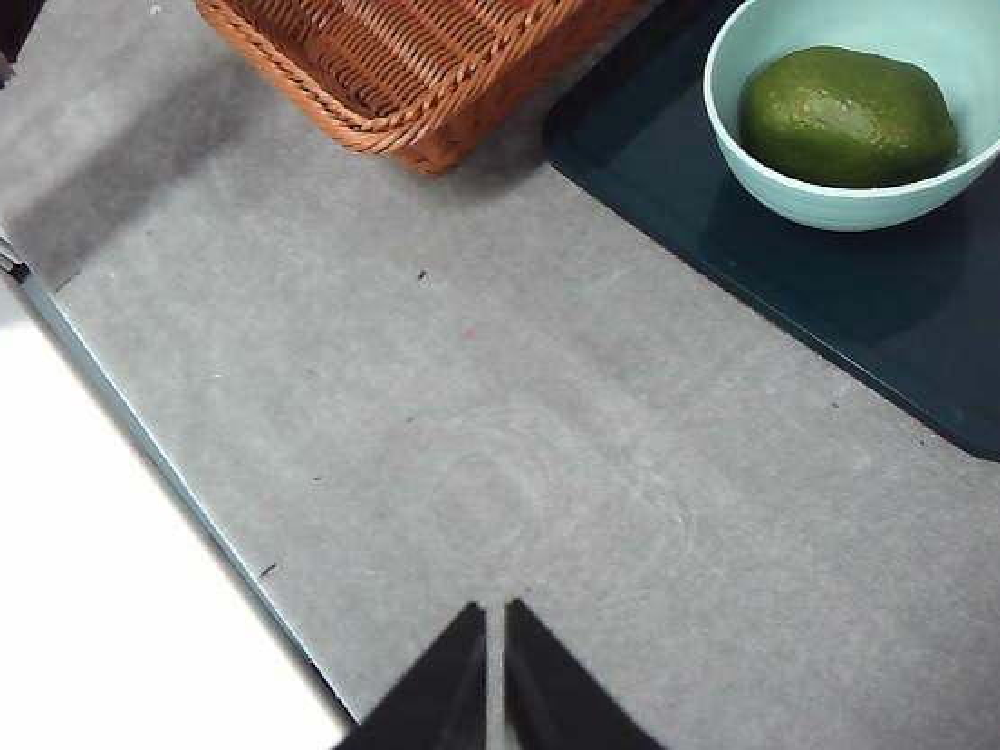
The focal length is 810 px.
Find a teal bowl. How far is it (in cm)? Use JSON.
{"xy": [977, 46], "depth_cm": 32.2}
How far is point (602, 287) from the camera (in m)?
0.376
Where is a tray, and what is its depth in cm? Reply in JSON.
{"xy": [933, 307], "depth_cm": 33.1}
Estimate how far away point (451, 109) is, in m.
0.358
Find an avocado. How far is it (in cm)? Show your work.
Position in the image: (832, 116)
Edges: (741, 101), (957, 137)
Size in pixels = √((957 - 741)² + (137 - 101)²) = 219 px
True size ≈ 8.4 cm
Depth = focal length · true size / size in pixels = 810 · 8.4 / 219 = 31.1 cm
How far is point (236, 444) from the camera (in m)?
0.393
